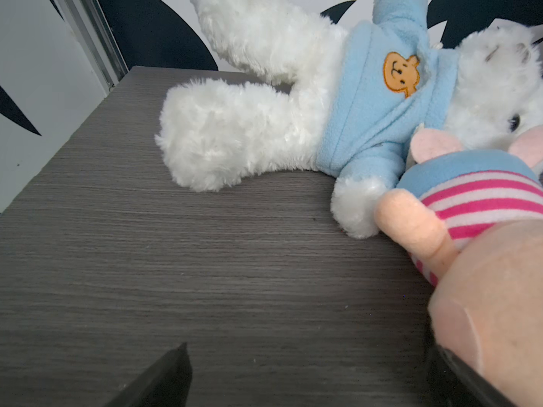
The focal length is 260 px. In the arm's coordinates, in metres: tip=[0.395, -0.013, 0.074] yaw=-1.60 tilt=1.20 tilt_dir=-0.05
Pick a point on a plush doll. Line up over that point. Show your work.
Plush doll: at (374, 83)
Going straight down, the gripper lands at: (298, 395)
Offset right in the image ≈ 0.048 m
Offset up in the image ≈ 0.154 m
Image right, in the arm's axes = (cos(yaw), sin(yaw)) = (cos(-1.60), sin(-1.60)) = (-0.029, -1.000)
Image up, in the arm's axes = (-sin(yaw), cos(yaw)) = (1.000, -0.029)
Move = offset right × image right + offset up × image up = 0.048 × (-0.029, -1.000) + 0.154 × (1.000, -0.029) = (0.153, -0.052) m
Target = tip + move = (0.395, -0.013) + (0.153, -0.052) = (0.548, -0.065) m
Distance to move = √(0.153² + (-0.052)²) = 0.162 m
Lined up before moving (within 0.02 m)? 0.162 ≥ 0.02, so no
